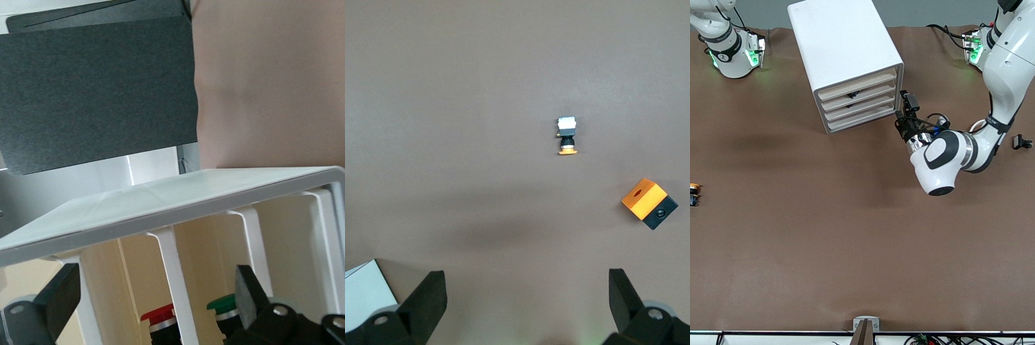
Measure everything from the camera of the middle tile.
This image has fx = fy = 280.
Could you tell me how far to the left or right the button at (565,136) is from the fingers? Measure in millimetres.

Right 56 millimetres

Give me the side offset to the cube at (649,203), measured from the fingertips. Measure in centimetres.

Right 21 centimetres

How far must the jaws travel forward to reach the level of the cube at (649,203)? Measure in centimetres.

37 centimetres

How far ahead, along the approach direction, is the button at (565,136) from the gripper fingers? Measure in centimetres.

42 centimetres

